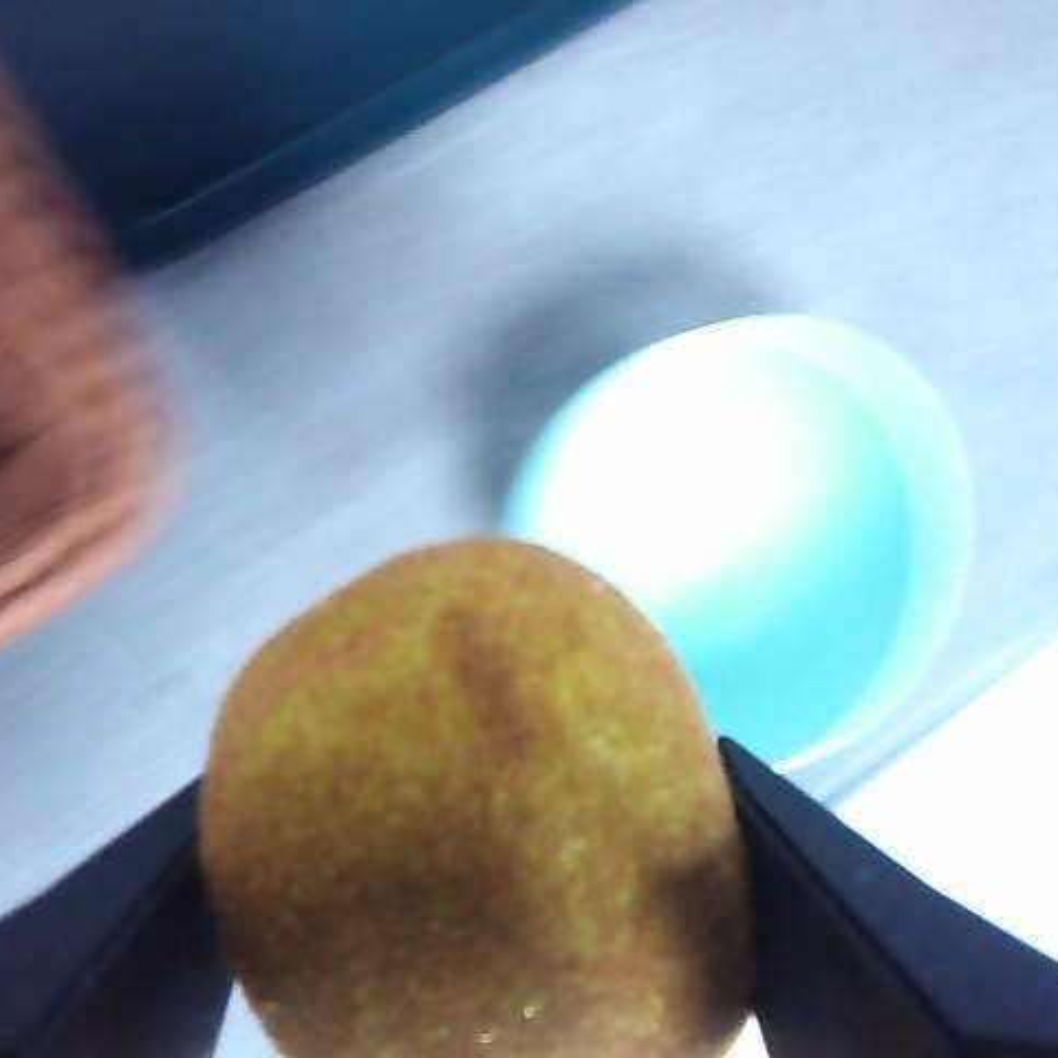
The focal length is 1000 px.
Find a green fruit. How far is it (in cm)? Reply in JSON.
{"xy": [470, 849], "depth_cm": 8.1}
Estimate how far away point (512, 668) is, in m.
0.088
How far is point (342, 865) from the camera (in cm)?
8.2
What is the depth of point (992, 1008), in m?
0.070
